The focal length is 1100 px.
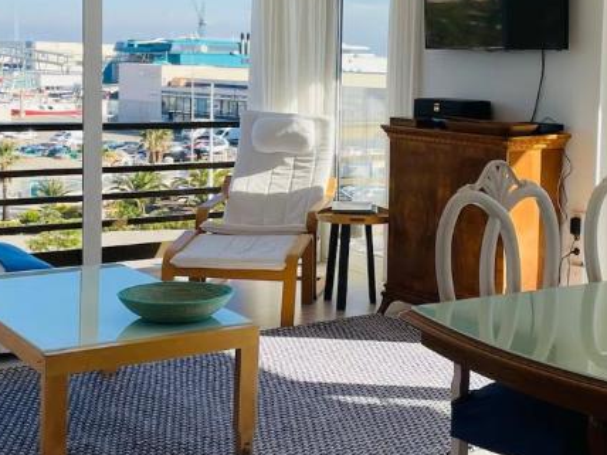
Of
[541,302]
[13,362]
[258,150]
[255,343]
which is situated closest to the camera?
[541,302]

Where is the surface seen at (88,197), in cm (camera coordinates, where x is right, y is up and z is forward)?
(-126, 18, 665)

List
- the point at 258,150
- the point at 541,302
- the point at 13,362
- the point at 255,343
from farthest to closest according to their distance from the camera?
the point at 258,150, the point at 13,362, the point at 255,343, the point at 541,302

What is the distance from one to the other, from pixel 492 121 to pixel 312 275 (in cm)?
127

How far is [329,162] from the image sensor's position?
634 centimetres

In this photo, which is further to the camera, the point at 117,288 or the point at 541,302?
the point at 117,288

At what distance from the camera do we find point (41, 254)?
6813mm

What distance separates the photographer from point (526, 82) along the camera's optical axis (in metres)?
5.77

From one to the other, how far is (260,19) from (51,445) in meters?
3.99

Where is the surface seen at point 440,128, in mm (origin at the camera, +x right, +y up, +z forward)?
(717, 520, 5708)

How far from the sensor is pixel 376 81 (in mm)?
6985

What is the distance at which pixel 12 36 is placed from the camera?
20.9 ft

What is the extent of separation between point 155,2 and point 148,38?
0.23 meters

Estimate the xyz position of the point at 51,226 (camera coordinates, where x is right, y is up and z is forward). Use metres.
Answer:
(-1.51, 0.02, 6.80)

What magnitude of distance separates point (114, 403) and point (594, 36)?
9.47 feet

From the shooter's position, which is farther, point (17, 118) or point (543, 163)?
point (17, 118)

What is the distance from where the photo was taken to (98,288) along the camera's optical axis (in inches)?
172

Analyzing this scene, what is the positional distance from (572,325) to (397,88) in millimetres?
3949

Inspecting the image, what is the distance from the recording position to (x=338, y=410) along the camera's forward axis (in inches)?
168

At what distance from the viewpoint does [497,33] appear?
5713 mm

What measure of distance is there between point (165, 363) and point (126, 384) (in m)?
0.32

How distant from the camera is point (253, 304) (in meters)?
6.11
